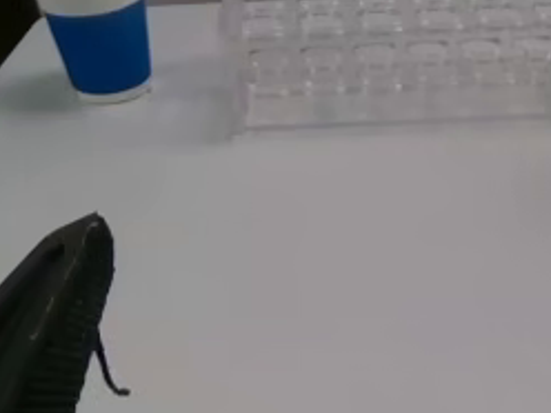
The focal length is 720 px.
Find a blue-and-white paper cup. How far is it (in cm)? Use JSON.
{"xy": [96, 7], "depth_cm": 47.0}
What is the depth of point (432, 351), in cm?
32.7
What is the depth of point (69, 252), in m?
0.104
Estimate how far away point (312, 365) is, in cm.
32.4
